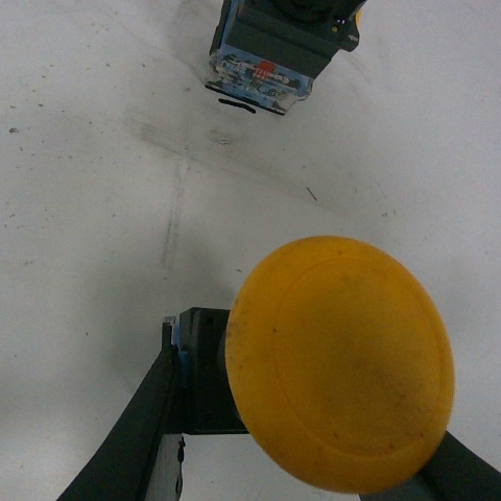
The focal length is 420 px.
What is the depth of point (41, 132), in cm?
13.6
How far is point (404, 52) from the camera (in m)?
0.181
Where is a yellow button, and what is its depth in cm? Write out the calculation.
Location: (340, 359)
Edge pixels: (227, 365), (452, 365)
Apparent size = 452 − 227 = 225 px
Actual size ≈ 3.7 cm
Depth = focal length × actual size ÷ apparent size = 420 × 3.7 ÷ 225 = 6.9 cm
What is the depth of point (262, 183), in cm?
15.3
